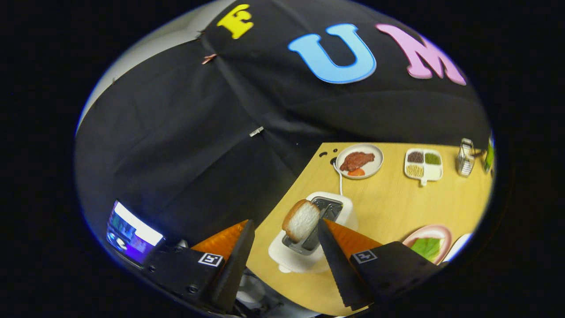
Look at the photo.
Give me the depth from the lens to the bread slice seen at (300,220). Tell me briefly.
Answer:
That's 25.5 centimetres.
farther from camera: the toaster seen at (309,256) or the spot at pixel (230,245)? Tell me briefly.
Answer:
The toaster seen at (309,256) lies farther out.
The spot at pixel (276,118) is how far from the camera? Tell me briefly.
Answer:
The spot at pixel (276,118) sits about 88.2 centimetres away.
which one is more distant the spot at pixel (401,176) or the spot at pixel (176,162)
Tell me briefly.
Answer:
The spot at pixel (176,162) is deeper.
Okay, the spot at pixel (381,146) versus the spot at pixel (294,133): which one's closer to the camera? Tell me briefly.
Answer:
It's the spot at pixel (381,146).
